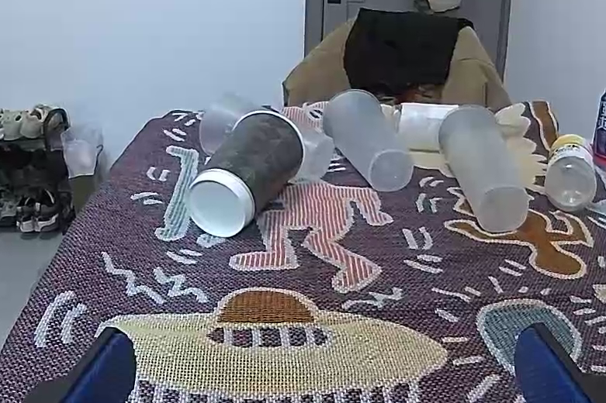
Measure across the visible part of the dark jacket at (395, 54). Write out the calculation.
True size ≈ 28.2 cm
Endpoints: (345, 47), (451, 63)
Apparent size = sqrt((451 - 345)^2 + (63 - 47)^2) = 107 px
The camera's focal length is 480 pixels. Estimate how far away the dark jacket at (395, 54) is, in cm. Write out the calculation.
Depth = focal length * true size / apparent size = 480 * 28.2 / 107 = 126.5 cm
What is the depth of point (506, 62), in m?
2.002
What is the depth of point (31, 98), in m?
1.782
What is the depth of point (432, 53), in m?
1.156
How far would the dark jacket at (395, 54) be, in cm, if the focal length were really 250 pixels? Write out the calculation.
Depth = focal length * true size / apparent size = 250 * 28.2 / 107 = 65.9 cm
